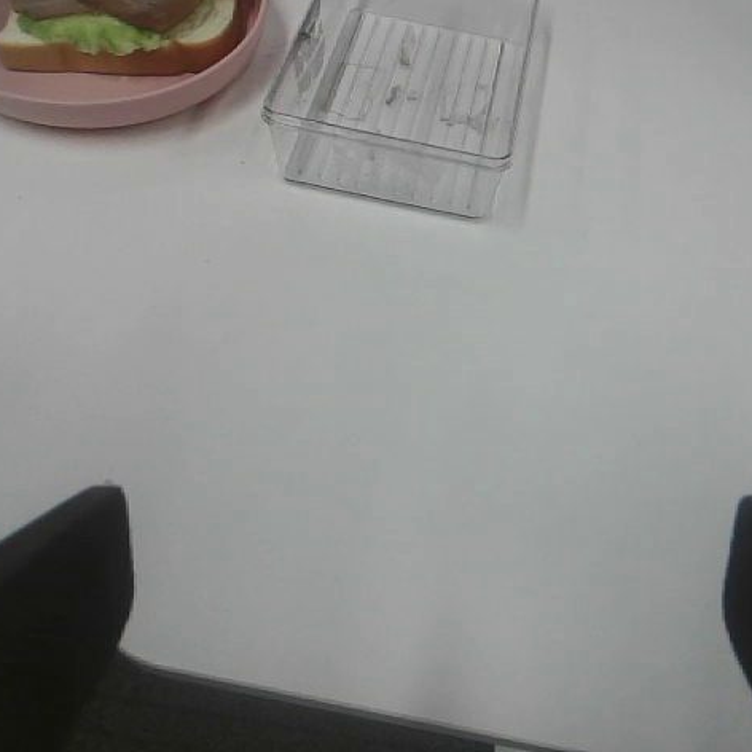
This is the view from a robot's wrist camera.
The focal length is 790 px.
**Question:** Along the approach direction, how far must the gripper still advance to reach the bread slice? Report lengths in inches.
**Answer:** About 15.9 inches

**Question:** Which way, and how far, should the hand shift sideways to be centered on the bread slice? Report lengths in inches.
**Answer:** Left 5.0 inches

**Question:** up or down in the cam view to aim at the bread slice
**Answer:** Up

